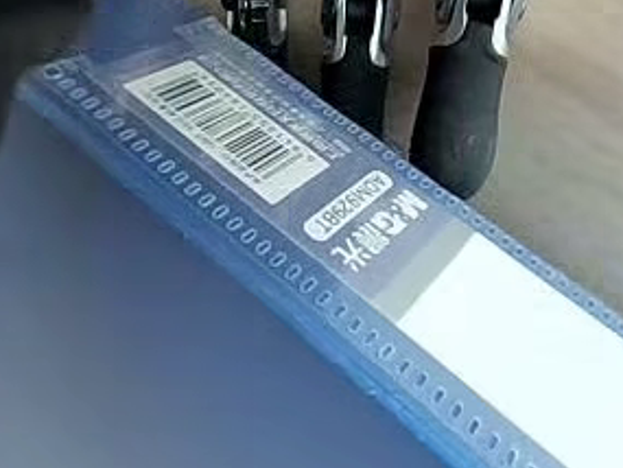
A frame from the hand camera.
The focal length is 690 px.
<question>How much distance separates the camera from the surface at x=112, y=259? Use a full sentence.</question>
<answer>The surface at x=112, y=259 has a depth from the camera of 0.101m.</answer>
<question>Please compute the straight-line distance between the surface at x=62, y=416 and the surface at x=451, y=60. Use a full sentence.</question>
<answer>The actual distance between the surface at x=62, y=416 and the surface at x=451, y=60 is close to 0.105m.</answer>
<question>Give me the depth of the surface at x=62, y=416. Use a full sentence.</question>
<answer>The z-distance from the camera to the surface at x=62, y=416 is 0.134m.</answer>
